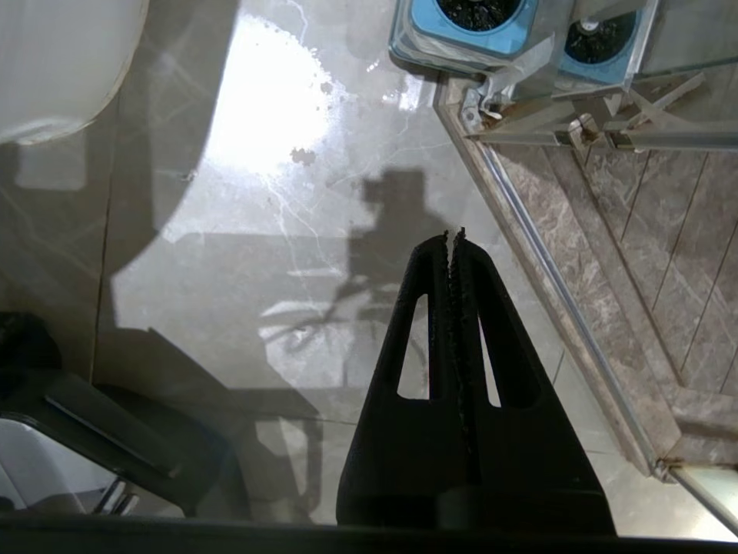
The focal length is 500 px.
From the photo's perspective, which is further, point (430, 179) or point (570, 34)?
point (430, 179)

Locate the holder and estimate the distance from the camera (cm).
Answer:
[463, 35], 40.5 cm

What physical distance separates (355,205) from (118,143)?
0.266 m

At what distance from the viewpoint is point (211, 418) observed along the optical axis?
2.115ft

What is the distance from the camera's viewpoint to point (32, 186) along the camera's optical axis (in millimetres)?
556

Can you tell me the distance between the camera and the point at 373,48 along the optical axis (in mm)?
558

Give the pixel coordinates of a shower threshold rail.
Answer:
(558, 292)

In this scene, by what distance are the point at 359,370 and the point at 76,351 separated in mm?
339

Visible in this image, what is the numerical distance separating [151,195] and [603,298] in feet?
1.865

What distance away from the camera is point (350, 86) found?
0.564m

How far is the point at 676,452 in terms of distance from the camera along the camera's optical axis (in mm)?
702

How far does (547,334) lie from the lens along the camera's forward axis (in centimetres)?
67.1

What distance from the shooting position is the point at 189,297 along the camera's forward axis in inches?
23.84

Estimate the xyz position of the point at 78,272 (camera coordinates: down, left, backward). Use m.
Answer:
(-0.005, 0.333, -0.585)

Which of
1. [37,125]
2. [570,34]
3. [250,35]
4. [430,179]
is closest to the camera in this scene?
[570,34]

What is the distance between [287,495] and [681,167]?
686mm

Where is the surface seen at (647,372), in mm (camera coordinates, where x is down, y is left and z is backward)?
(135, -395, -673)

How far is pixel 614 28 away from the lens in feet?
1.034

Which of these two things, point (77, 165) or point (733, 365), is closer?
point (77, 165)
